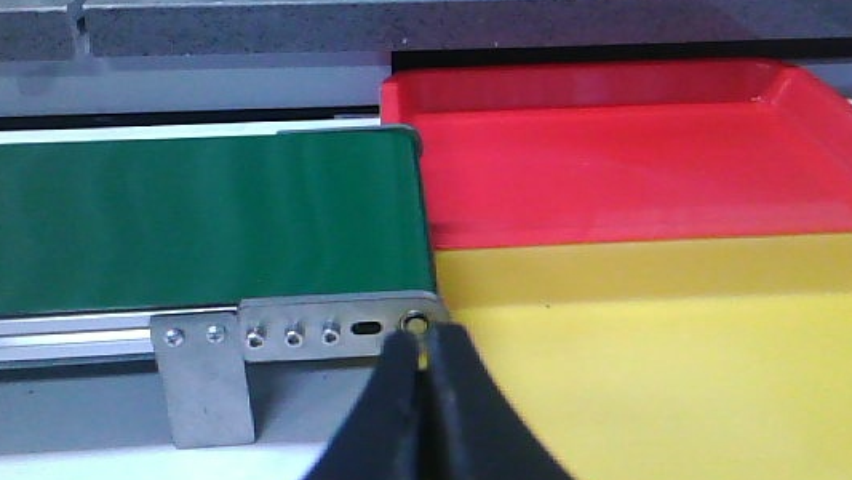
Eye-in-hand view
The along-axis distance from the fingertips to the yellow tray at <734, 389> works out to 20 centimetres.
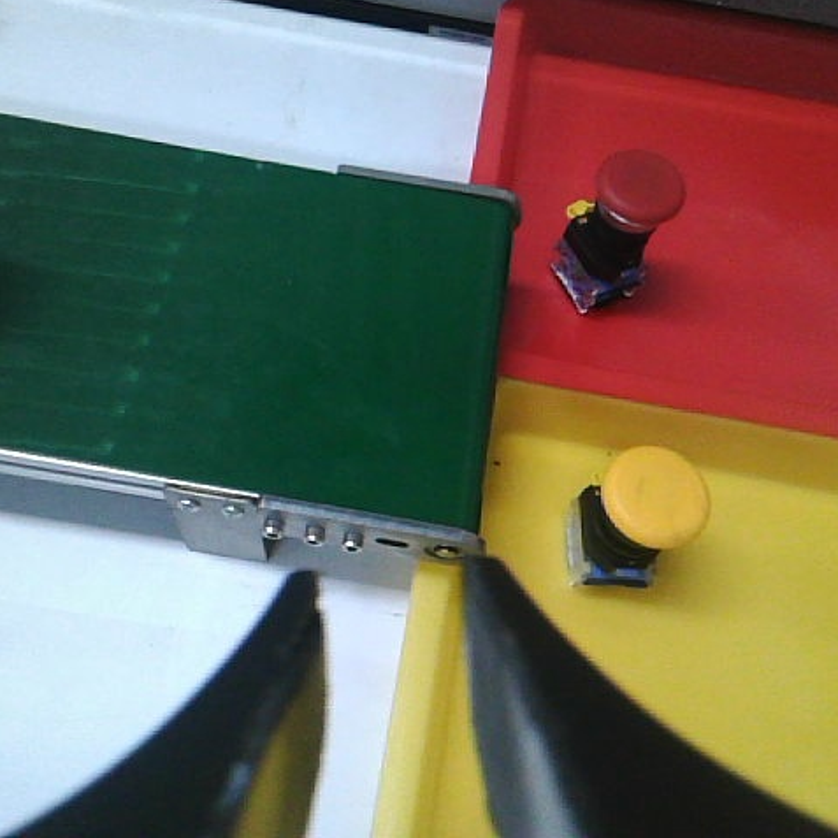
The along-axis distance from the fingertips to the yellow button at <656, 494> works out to 18 centimetres.
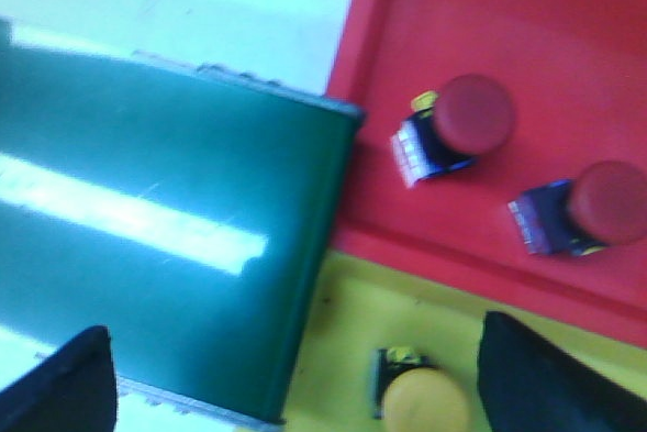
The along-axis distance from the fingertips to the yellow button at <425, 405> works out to 10 centimetres.
